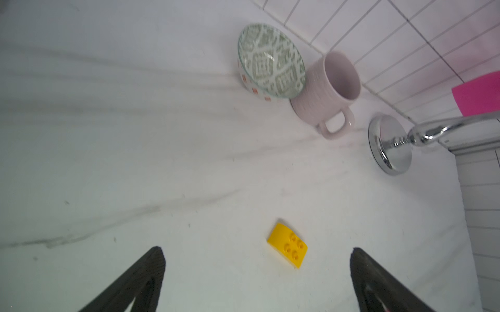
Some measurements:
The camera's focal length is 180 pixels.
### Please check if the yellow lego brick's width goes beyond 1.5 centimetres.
yes

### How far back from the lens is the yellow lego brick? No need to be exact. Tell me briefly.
Looking through the camera, the yellow lego brick is about 25 centimetres away.

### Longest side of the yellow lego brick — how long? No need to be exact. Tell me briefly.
The overall length of the yellow lego brick works out to 6 centimetres.

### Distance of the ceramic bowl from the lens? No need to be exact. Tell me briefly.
The distance between the lens and the ceramic bowl is 31 centimetres.

